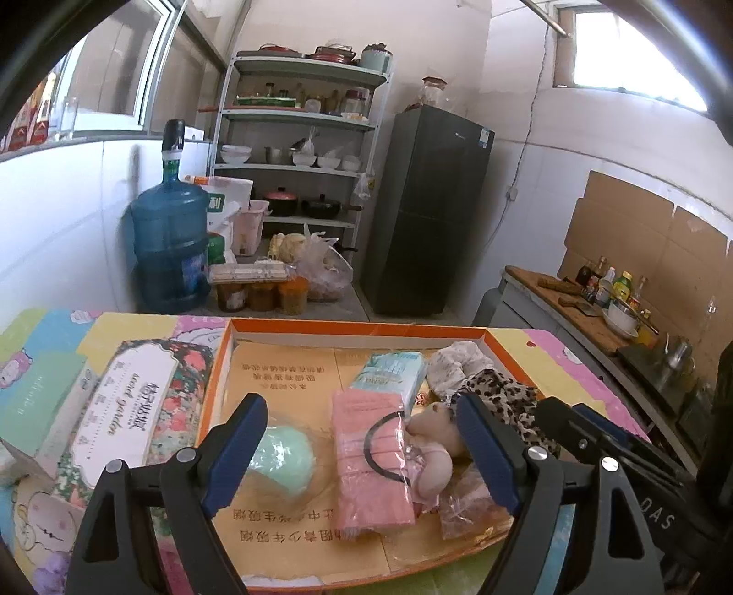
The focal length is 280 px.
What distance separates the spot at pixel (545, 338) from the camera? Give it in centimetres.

Approx. 42.7 centimetres

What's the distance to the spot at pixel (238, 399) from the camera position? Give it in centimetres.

Approx. 20.8 centimetres

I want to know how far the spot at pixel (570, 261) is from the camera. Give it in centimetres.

Approx. 119.7 centimetres

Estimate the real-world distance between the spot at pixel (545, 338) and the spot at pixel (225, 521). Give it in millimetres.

Approx. 518 millimetres

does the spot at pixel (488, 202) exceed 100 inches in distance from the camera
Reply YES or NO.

NO

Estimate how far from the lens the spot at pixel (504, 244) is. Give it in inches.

Approx. 66.9 inches

